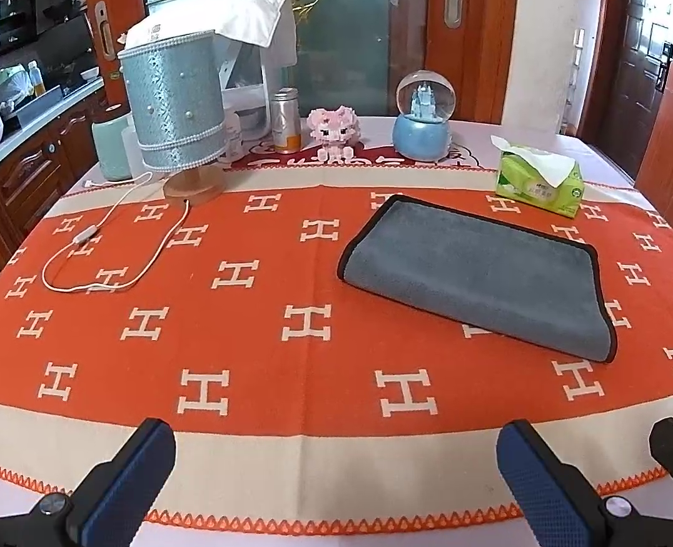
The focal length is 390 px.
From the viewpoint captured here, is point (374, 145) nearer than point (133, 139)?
No

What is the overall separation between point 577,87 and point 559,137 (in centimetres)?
262.0

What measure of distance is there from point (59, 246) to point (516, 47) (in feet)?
3.143

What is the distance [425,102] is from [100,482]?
2.090ft

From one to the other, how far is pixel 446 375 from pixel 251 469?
0.180 meters

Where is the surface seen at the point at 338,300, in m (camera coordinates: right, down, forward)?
(0.002, 0.027, 0.385)

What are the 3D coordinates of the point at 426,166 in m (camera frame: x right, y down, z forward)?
(0.147, -0.178, 0.607)

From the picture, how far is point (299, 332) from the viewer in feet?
1.165

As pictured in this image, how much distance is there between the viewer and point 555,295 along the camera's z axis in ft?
1.210

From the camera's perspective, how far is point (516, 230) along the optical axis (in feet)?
1.498

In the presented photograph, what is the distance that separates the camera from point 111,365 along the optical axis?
1.071 ft

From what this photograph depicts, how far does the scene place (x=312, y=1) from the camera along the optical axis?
65.8cm

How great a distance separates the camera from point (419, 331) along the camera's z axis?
354 millimetres

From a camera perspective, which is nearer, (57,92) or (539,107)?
(539,107)

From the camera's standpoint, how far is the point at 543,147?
711mm

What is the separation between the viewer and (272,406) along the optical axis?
0.298m

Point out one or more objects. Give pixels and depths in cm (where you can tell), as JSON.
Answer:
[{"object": "pink toy", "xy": [331, 131], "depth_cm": 60.0}, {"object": "white cord", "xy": [85, 234]}, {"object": "snow globe", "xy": [425, 119], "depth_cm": 58.4}, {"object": "green tissue pack", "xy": [538, 181], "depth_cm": 48.8}, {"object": "blue-grey lamp", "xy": [175, 115], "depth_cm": 43.4}]

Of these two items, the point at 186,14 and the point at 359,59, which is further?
the point at 359,59
